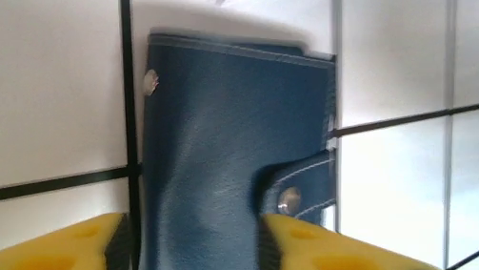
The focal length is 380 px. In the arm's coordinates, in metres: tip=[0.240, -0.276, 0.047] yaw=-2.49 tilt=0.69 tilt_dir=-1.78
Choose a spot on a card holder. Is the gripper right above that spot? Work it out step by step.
Card holder: at (218, 149)
Where the gripper would land: (158, 208)
Offset right in the image ≈ 0.019 m
Offset up in the image ≈ 0.016 m
Image right, in the arm's axes = (cos(yaw), sin(yaw)) = (cos(-2.49), sin(-2.49)) = (-0.795, -0.606)
Image up, in the arm's axes = (-sin(yaw), cos(yaw)) = (0.606, -0.795)
Move = offset right × image right + offset up × image up = 0.019 × (-0.795, -0.606) + 0.016 × (0.606, -0.795) = (-0.005, -0.024) m
Target = tip + move = (0.240, -0.276) + (-0.005, -0.024) = (0.235, -0.300) m
Distance to move = √((-0.005)² + (-0.024)²) = 0.025 m
Lined up (within 0.02 m)? 0.025 ≥ 0.02, so no
